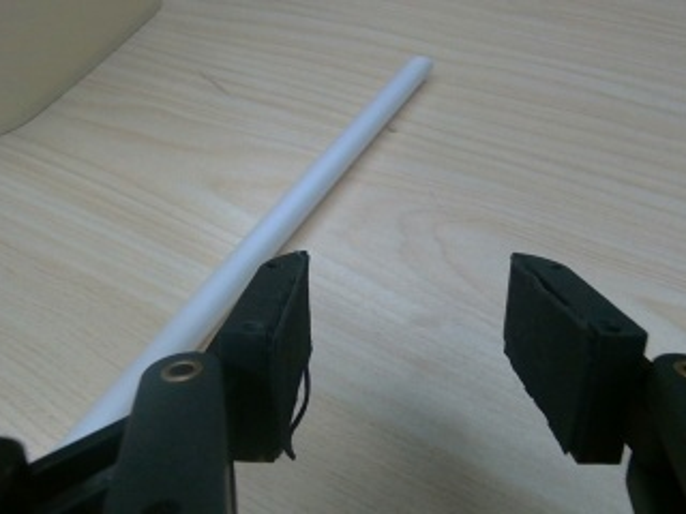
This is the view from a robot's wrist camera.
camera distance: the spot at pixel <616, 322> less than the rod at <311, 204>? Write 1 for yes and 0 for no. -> 1
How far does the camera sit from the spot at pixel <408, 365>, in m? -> It's 0.136 meters away.
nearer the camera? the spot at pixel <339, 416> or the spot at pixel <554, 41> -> Should be the spot at pixel <339, 416>.
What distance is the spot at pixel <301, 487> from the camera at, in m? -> Roughly 0.120 meters from the viewpoint.
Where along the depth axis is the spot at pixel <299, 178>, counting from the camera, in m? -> About 0.182 meters.
